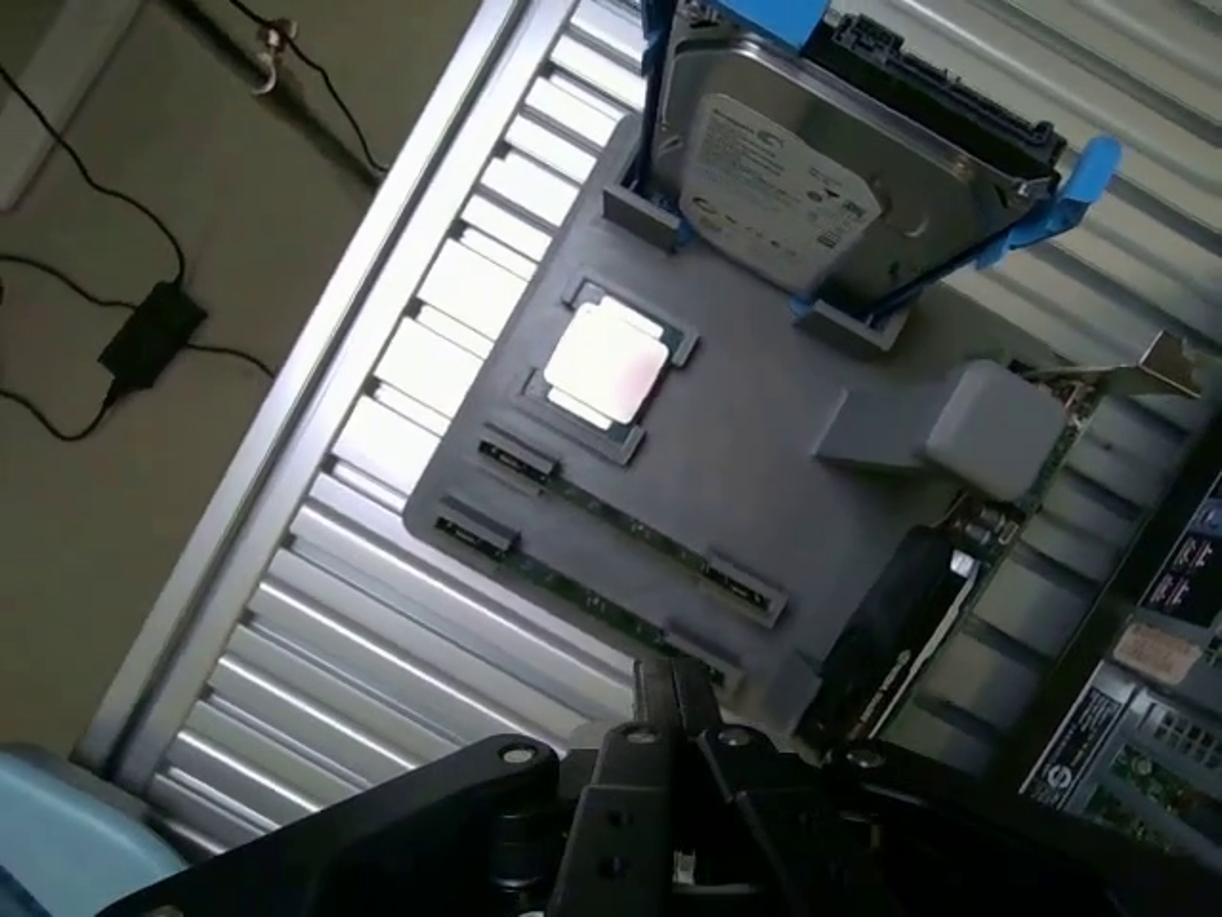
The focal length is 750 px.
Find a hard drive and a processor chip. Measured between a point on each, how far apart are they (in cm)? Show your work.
Hard drive: pixel (821, 172), depth ≈ 21.1 cm
Processor chip: pixel (608, 363), depth ≈ 31.1 cm
Offset in the image plane ≈ 7.3 cm
Depth offset = 31.1 - 21.1 = 10.0 cm
Total distance = √(offset in the image plane² + depth offset²) = √(7.3² + 10.0²) = 12.4 cm
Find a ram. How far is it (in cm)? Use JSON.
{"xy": [573, 591], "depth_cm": 33.0}
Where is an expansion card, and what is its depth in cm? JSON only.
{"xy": [917, 612], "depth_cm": 25.6}
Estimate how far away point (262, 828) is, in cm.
34.3
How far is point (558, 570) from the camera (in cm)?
32.9
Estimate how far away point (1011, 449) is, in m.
0.187
